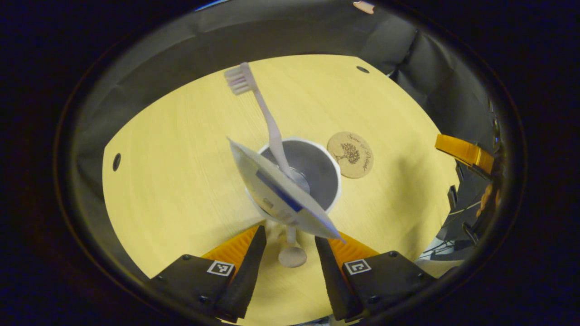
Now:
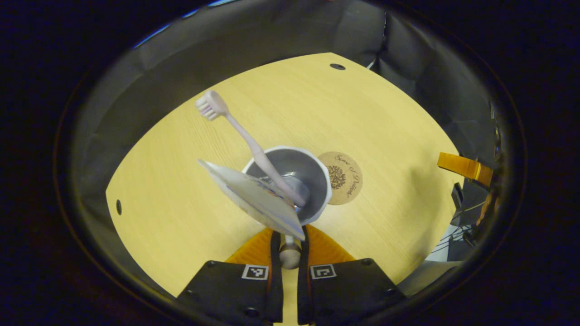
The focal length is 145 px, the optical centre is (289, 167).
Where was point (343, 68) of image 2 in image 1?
[367, 71]
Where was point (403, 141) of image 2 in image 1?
[409, 137]
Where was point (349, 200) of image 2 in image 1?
[365, 174]
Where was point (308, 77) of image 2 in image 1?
[337, 72]
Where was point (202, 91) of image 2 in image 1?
[238, 65]
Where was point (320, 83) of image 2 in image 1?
[347, 79]
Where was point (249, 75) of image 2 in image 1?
[285, 60]
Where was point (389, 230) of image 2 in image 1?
[397, 207]
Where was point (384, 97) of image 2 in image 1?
[398, 102]
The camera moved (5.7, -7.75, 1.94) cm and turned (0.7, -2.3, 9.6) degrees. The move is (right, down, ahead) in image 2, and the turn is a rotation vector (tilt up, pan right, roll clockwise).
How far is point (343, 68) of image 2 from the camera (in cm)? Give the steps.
Match in image 1: (367, 71)
Lens distortion: too large to triangulate
Estimated depth ≈ 38.6 cm
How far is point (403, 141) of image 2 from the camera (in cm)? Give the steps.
Match in image 1: (409, 137)
Lens distortion: too large to triangulate
Estimated depth ≈ 26.6 cm
